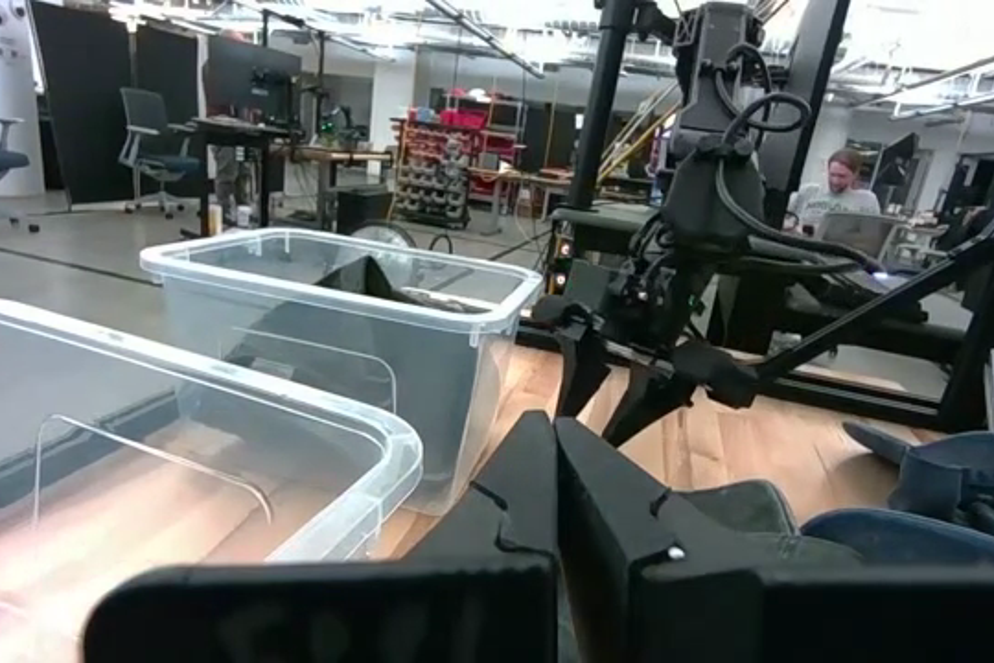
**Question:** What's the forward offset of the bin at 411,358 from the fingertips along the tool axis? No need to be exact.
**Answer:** 11 in

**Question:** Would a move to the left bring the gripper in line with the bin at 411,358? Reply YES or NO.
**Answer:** YES

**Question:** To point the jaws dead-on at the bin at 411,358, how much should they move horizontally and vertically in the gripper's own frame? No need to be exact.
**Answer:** left: 3 in / down: 4 in

